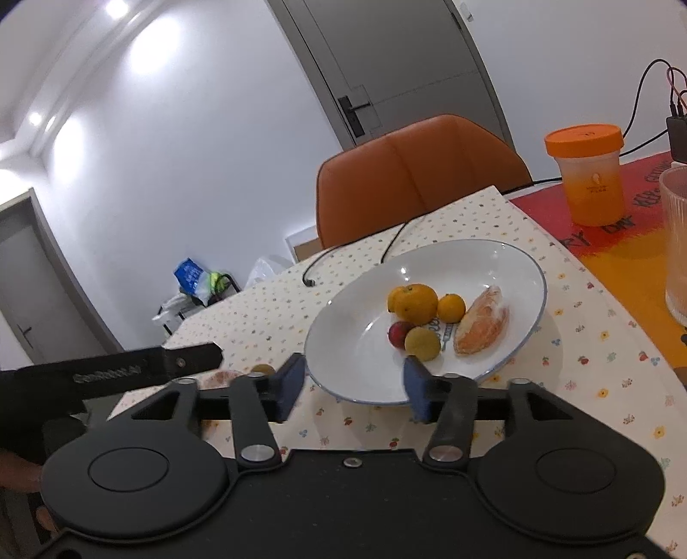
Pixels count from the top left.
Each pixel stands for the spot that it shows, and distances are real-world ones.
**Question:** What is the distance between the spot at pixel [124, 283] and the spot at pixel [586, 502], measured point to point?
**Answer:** Around 277.9 cm

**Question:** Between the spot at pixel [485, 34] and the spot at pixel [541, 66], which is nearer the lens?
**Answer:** The spot at pixel [541, 66]

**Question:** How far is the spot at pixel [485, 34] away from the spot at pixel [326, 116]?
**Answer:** Around 91.2 cm

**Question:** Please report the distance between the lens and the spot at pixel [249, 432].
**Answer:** Around 6.3 cm

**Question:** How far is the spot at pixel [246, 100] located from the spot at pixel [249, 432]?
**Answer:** Around 182.4 cm

